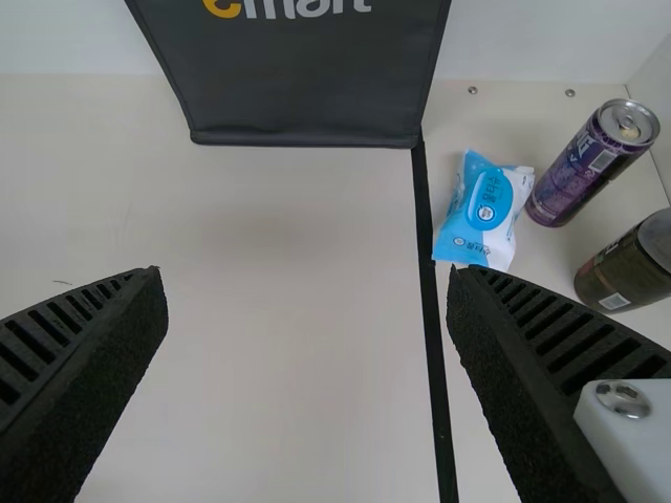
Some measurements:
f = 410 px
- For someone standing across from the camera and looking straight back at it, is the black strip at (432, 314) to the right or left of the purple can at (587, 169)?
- right
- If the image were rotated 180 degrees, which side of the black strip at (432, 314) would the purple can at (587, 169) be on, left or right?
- left
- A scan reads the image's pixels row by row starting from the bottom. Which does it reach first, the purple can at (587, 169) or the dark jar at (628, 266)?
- the dark jar
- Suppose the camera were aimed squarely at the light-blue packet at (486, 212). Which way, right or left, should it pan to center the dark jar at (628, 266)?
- right
